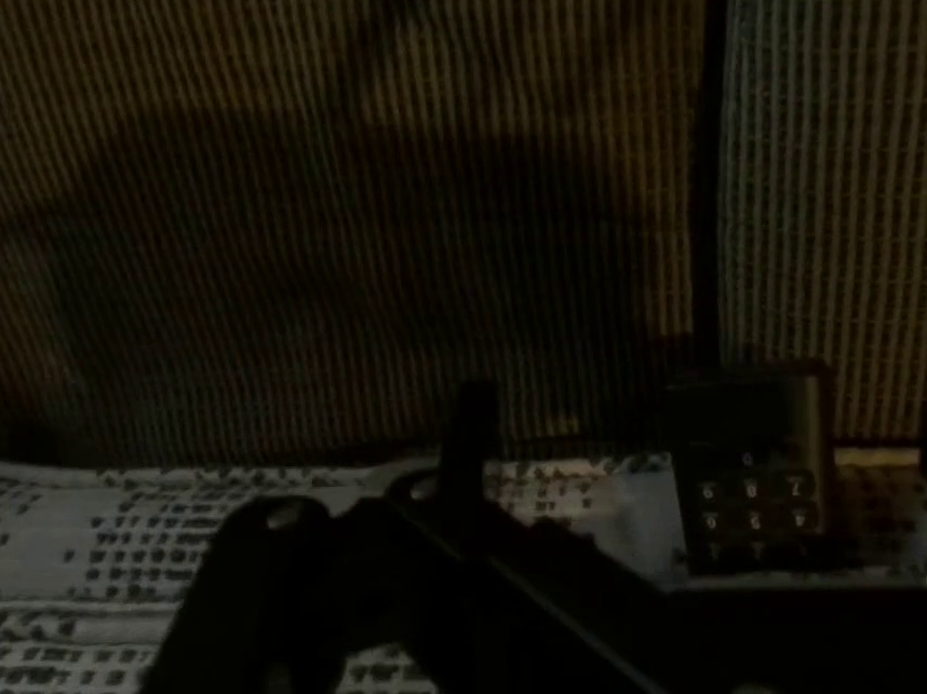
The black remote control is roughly 46 millimetres across.
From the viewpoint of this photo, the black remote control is 234 millimetres away.
